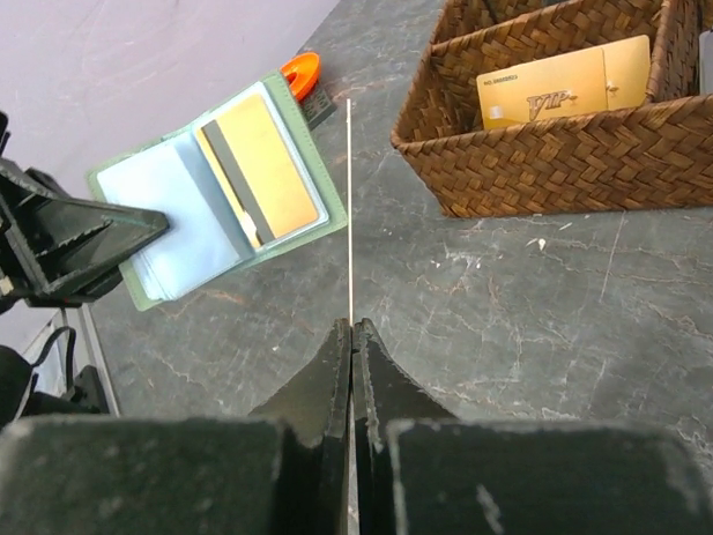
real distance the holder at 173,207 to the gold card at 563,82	10.4 in.
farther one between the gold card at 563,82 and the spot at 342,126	The spot at 342,126.
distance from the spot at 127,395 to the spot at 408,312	12.9 in.
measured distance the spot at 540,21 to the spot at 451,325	7.6 in.
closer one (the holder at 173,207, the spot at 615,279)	The spot at 615,279.
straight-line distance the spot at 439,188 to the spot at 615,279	4.9 in.
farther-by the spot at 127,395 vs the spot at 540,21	7.9 in.
